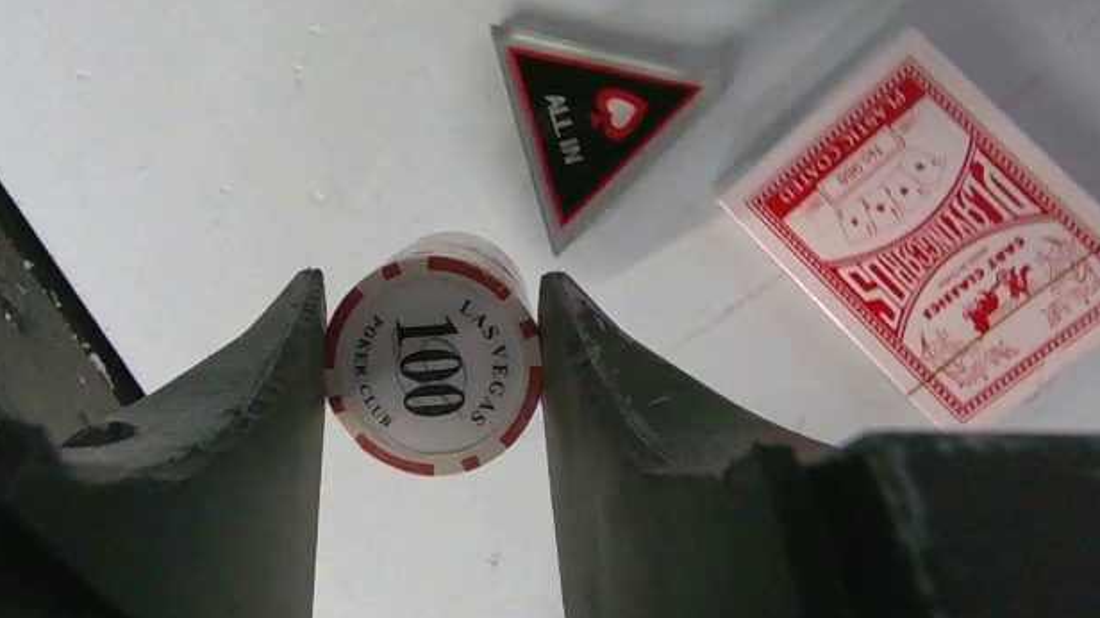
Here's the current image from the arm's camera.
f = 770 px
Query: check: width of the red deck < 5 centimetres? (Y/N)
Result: N
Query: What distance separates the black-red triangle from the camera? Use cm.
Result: Seen from the camera, the black-red triangle lies at a depth of 22.4 centimetres.
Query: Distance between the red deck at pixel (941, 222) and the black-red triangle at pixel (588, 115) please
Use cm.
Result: Straight-line distance, the red deck to the black-red triangle: 9.5 centimetres.
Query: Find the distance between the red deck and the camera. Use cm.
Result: Along the camera's viewing axis, the red deck is 19.6 centimetres out.
